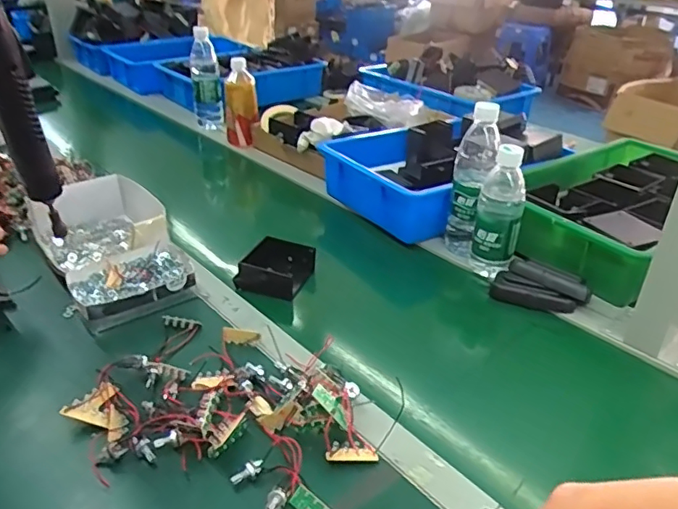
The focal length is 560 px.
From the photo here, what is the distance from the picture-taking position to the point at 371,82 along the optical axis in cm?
150.5

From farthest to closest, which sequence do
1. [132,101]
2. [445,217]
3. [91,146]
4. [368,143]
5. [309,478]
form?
[91,146], [132,101], [368,143], [445,217], [309,478]

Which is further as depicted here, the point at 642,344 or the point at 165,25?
the point at 165,25

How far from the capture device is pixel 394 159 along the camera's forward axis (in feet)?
3.594

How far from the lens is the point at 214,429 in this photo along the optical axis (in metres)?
0.519

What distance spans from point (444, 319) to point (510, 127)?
40.1cm

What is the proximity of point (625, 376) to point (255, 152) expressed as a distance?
2.822 ft

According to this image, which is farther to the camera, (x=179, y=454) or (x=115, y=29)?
(x=115, y=29)

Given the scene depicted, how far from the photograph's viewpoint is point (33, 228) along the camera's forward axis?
2.829ft

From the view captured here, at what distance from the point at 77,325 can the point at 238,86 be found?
67.0 cm

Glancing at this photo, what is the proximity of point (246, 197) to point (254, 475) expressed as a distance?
37.19 inches

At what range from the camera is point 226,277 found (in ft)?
2.713

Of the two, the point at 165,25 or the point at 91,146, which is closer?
the point at 165,25

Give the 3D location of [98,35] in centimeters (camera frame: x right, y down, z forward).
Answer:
(-81.3, -73.8, 187.8)

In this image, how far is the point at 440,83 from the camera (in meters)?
1.494

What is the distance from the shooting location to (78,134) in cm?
233.7

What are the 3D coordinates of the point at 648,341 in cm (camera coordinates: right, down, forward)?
(36.9, 10.3, 66.3)

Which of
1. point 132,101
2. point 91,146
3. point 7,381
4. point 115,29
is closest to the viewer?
point 7,381

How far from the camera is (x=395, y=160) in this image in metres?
1.098

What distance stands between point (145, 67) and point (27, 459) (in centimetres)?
129.6

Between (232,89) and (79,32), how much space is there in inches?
37.11

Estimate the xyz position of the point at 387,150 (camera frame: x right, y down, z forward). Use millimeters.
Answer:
(96, -203, 1087)

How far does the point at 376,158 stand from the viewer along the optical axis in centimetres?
108.9
